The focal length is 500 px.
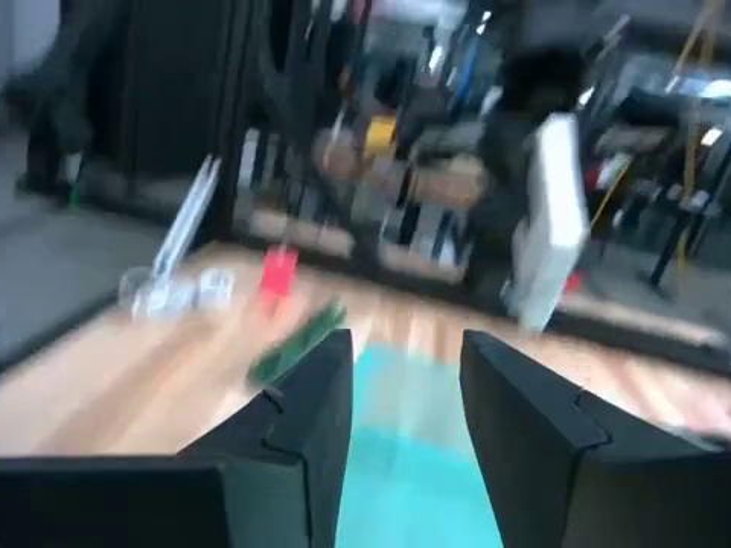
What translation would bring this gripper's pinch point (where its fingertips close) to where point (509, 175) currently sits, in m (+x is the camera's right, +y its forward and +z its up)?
(0.087, 0.229, 0.085)

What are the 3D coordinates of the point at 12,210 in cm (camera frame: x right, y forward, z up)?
(-191.5, 268.5, 34.3)

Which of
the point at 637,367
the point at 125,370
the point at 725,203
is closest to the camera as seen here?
the point at 125,370

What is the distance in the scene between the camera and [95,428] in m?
0.317

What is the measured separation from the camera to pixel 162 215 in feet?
2.170

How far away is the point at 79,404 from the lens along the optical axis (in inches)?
13.10

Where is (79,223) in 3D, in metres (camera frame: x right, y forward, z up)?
(-0.366, 0.635, 0.065)

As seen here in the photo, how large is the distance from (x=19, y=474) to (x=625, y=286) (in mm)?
4214

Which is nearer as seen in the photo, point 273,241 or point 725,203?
point 273,241

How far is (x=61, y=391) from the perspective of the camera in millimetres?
340

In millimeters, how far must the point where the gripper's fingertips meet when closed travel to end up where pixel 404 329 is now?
443

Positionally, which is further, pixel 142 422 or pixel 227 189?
pixel 227 189

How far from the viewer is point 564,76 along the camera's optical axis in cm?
33.0

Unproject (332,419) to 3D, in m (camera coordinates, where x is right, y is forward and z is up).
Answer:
(-0.005, 0.074, -0.022)

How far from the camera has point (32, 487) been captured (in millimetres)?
34

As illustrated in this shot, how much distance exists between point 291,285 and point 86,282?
0.214m

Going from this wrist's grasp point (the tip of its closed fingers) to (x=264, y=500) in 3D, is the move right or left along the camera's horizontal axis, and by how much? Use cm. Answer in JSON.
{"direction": "left", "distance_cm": 2.0}

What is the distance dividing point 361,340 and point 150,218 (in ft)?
1.162

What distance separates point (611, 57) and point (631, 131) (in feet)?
0.177

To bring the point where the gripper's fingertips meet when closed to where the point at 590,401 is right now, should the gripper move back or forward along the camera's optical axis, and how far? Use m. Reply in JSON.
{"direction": "back", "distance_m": 0.036}

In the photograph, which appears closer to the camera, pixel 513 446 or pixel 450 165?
pixel 513 446

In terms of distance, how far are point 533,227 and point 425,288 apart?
1.174 feet

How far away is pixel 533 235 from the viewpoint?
0.919 ft

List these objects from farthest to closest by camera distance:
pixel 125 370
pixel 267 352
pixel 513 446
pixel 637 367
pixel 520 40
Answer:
pixel 637 367
pixel 267 352
pixel 125 370
pixel 520 40
pixel 513 446

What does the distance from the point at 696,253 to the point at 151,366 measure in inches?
193.18

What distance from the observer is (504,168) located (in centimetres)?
34.2

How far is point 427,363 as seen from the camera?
36.2 cm
